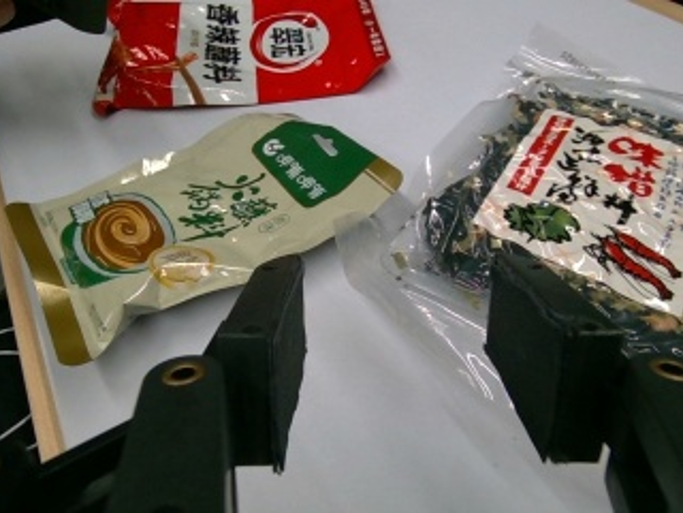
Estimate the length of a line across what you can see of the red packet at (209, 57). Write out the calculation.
True span ≈ 19.7 cm
Edge pixels: (107, 57), (387, 57)
Apparent span = 387 - 107 = 280 px
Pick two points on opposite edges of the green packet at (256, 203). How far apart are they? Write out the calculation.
True span ≈ 17.8 cm
Edge pixels: (38, 287), (379, 157)
Apparent span = √((379 - 38)² + (287 - 157)²) = 365 px
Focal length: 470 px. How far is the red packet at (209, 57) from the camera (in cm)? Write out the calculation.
Depth = focal length · true span / apparent span = 470 · 19.7 / 280 = 33.1 cm
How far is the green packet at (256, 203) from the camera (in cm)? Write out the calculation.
Depth = focal length · true span / apparent span = 470 · 17.8 / 365 = 22.9 cm
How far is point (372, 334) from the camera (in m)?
0.213
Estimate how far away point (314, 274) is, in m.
0.234
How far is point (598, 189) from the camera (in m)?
0.242
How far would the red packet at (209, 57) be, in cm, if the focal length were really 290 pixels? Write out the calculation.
Depth = focal length · true span / apparent span = 290 · 19.7 / 280 = 20.4 cm
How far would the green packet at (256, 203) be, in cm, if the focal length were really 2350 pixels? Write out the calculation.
Depth = focal length · true span / apparent span = 2350 · 17.8 / 365 = 114.6 cm
